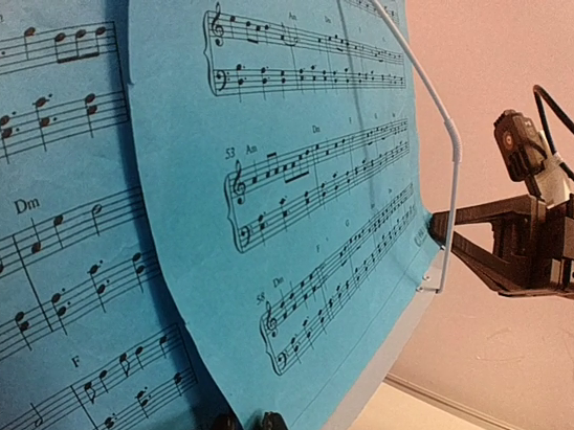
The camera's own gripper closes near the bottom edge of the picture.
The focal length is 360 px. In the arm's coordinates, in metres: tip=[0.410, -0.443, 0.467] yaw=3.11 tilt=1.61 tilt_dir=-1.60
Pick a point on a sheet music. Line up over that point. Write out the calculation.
Sheet music: pixel (282, 208)
Spot straight below the gripper: (250, 428)
Offset right in the picture ≈ 0.008 m
Offset up in the picture ≈ 0.033 m
Picture right, in the arm's axes = (cos(yaw), sin(yaw)) = (cos(3.11), sin(3.11)) = (-1.000, 0.032)
Picture up, in the arm's axes = (-sin(yaw), cos(yaw)) = (-0.032, -1.000)
Move = offset right * picture right + offset up * picture up = 0.008 * (-1.000, 0.032) + 0.033 * (-0.032, -1.000) = (-0.009, -0.033) m
New position = tip + move = (0.410, -0.443) + (-0.009, -0.033) = (0.401, -0.476) m
Distance to move = sqrt((-0.009)^2 + (-0.033)^2) = 0.034 m
Lined up already (within 0.02 m)? 0.034 >= 0.02, so no
